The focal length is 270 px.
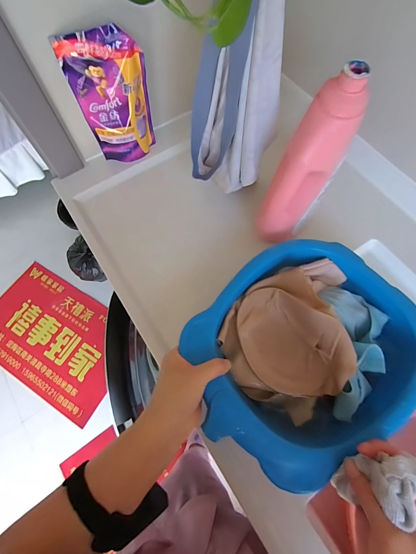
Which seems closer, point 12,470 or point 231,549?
point 231,549

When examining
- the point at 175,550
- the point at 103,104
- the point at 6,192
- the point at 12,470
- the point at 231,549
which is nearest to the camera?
the point at 175,550

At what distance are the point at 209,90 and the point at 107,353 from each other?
1.935 feet

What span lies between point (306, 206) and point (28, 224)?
1.753 m

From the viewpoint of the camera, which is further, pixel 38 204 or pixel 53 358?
pixel 38 204

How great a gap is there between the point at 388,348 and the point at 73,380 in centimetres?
131.9

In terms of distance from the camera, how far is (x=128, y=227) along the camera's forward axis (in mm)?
565

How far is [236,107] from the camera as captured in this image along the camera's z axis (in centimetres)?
37.8

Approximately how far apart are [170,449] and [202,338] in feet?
0.414

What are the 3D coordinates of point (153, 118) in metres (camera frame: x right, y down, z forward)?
(-0.121, -0.353, 0.604)

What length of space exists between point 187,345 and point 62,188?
46.4 cm

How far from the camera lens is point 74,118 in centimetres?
52.2

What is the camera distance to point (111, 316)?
700 millimetres

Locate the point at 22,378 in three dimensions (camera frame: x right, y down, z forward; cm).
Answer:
(-86.0, 47.3, 125.8)

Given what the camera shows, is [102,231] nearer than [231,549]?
No

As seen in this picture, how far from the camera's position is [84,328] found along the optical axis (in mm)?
1376

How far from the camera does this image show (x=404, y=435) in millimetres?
609

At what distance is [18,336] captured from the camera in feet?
4.393

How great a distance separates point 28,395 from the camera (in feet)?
4.067

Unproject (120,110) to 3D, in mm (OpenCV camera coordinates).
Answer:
(-163, -313, 509)

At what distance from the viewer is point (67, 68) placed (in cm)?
44.5

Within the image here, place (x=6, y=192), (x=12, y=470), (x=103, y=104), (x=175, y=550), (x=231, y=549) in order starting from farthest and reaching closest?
(x=6, y=192) → (x=12, y=470) → (x=103, y=104) → (x=231, y=549) → (x=175, y=550)

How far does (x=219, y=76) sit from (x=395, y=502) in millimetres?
511
